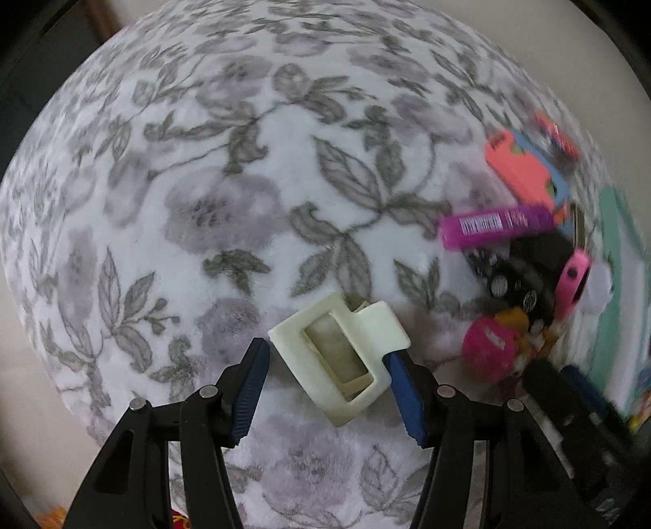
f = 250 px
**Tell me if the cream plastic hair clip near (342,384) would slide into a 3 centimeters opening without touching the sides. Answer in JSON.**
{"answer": false}

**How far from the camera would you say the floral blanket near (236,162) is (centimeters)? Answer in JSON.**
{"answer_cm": 13.0}

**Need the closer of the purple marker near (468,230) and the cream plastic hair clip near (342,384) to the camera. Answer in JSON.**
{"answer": "cream plastic hair clip"}

